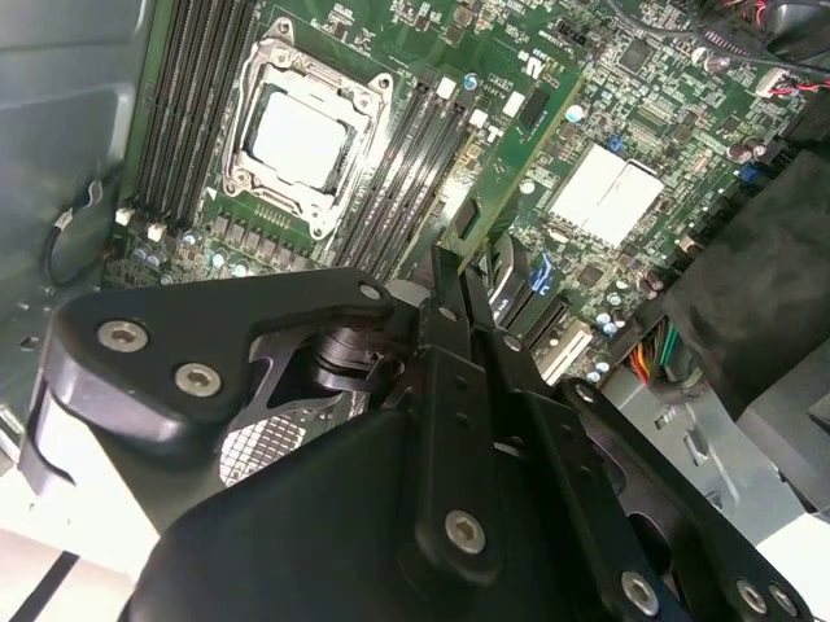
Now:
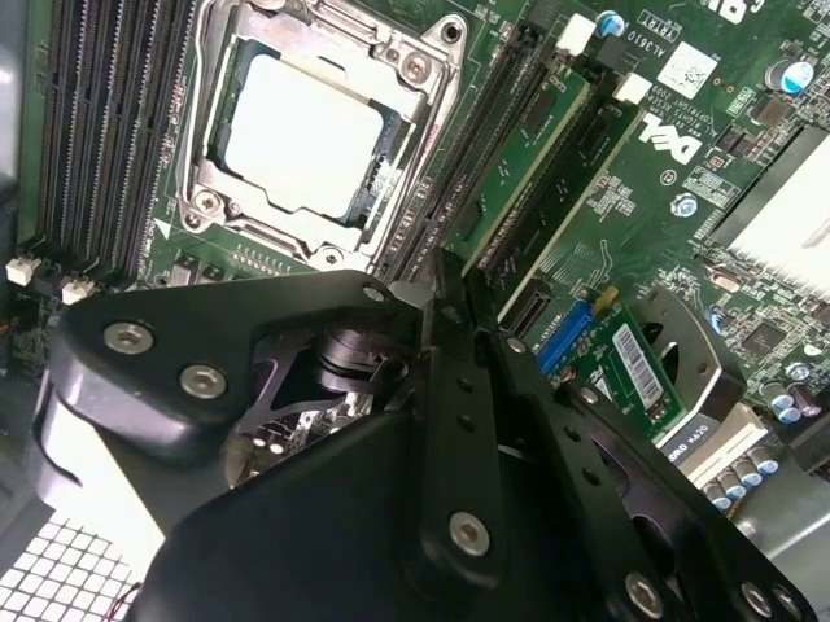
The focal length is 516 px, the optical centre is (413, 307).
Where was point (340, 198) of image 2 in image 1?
[320, 176]
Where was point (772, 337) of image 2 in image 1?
[594, 274]
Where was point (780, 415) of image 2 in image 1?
[604, 328]
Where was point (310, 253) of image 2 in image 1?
[302, 210]
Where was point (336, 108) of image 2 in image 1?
[318, 123]
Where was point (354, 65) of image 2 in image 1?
[329, 99]
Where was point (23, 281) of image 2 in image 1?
[125, 223]
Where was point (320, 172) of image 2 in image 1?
[309, 160]
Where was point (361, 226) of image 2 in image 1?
[333, 194]
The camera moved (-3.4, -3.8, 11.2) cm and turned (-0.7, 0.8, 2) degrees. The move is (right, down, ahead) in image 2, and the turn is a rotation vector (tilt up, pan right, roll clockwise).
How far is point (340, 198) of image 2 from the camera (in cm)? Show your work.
Match in image 1: (320, 176)
Lens distortion: small
Corrected for the turn = (320, 176) rotated by (0.7, -0.8, -2) degrees = (308, 172)
Shift in x = 308 - 340 = -32 px
Pixels from centre = 308 - 413 = -105 px
Depth = (focal length × move right - pixels from centre × move ahead) / shift = (516 × (-3.4) - (-105) × 11.2) / (-32) = (-1754.4 - (-1176)) / (-32) = -578.4 / (-32) = 18.1 cm
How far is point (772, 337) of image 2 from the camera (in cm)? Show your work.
Match in image 1: (594, 274)
Lens distortion: small
Corrected for the turn = (594, 274) rotated by (0.7, -0.8, -2) degrees = (585, 262)
Shift in x = 585 - 772 = -187 px
Pixels from centre = 585 - 413 = 172 px
Depth = (focal length × move right - pixels from centre × move ahead) / shift = (516 × (-3.4) - 172 × 11.2) / (-187) = (-1754.4 - 1926.4) / (-187) = -3680.8 / (-187) = 19.7 cm
